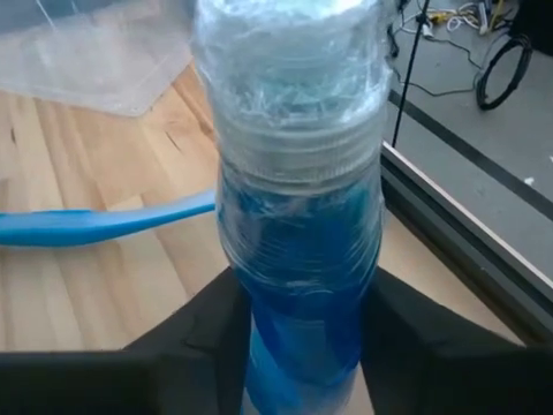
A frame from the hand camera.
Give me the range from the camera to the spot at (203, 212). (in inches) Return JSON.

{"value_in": 8.7}

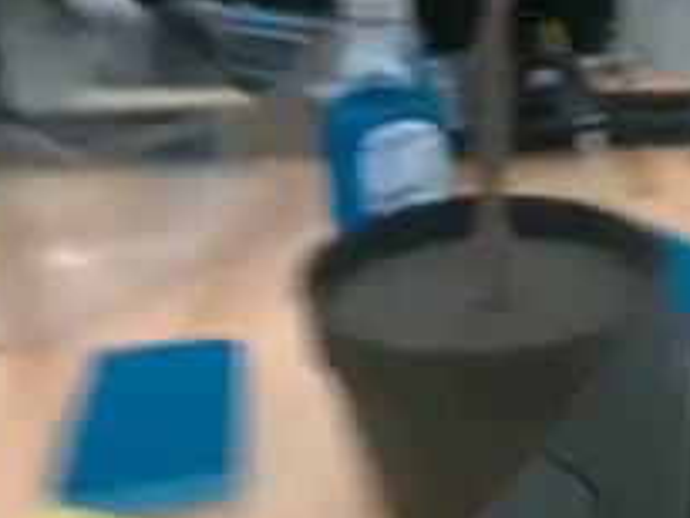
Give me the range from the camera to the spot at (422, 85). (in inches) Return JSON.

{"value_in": 20.9}

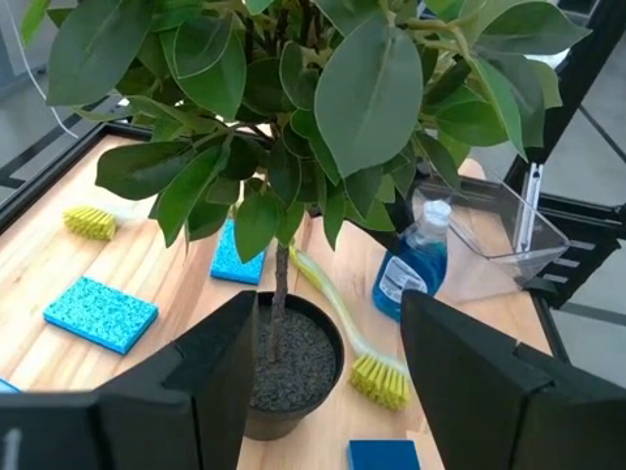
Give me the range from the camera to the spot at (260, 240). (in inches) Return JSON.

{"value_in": 7.3}

